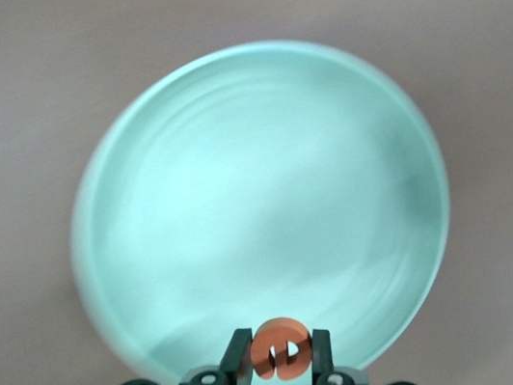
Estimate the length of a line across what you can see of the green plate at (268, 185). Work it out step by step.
True size ≈ 20.8 cm
Edge pixels: (72, 230), (446, 189)
Apparent size = √((446 − 72)² + (230 − 189)²) = 376 px
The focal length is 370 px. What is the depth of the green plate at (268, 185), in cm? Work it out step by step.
Depth = focal length × true size ÷ apparent size = 370 × 20.8 ÷ 376 = 20.5 cm
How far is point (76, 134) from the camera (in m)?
0.184
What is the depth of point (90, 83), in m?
0.180
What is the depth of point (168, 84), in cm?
16.6
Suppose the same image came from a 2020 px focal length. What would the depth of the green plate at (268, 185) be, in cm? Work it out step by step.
Depth = focal length × true size ÷ apparent size = 2020 × 20.8 ÷ 376 = 111.7 cm
